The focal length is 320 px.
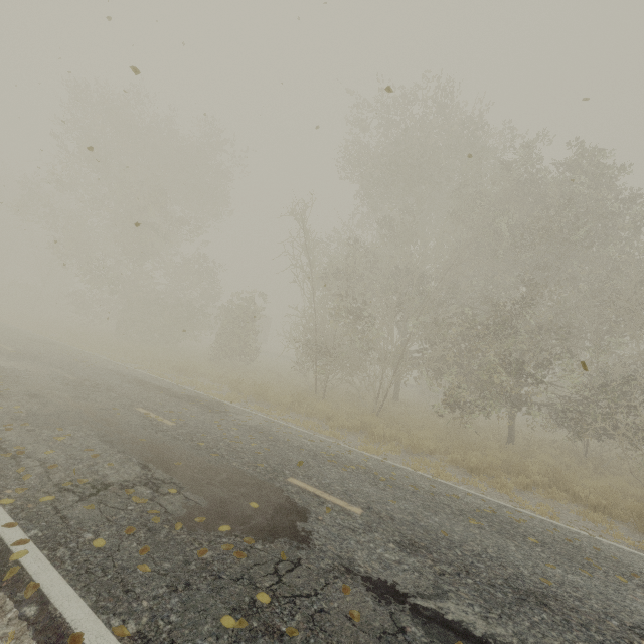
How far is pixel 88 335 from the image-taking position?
2142cm

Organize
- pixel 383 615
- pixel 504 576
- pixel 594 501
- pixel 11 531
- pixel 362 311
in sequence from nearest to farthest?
pixel 383 615, pixel 11 531, pixel 504 576, pixel 594 501, pixel 362 311

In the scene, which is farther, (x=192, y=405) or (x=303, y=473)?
(x=192, y=405)

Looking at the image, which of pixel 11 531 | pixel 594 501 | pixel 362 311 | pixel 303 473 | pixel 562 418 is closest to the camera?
pixel 11 531

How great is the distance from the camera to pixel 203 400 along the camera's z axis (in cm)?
1112

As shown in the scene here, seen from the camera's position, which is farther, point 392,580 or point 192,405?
point 192,405

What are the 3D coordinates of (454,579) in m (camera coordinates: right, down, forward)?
(1.70, 3.31, 4.15)

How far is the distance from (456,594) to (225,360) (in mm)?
23718

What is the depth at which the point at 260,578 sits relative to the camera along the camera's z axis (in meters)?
3.57

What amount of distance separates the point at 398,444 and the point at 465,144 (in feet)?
49.3

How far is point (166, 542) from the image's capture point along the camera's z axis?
384 centimetres

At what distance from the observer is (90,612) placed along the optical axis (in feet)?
9.39

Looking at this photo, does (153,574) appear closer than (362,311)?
Yes

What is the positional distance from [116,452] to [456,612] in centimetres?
577

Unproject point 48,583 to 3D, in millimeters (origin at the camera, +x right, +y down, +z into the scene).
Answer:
(-2607, 2491, 3072)

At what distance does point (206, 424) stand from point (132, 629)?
583 centimetres

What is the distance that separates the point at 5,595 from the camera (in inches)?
117

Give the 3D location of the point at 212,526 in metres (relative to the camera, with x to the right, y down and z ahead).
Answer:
(-1.45, 2.72, 4.28)

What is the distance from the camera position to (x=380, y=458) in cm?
895

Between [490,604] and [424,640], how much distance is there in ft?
4.01

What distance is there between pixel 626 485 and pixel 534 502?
15.6 ft

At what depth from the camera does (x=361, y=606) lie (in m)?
3.43

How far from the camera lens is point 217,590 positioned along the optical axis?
3311 millimetres
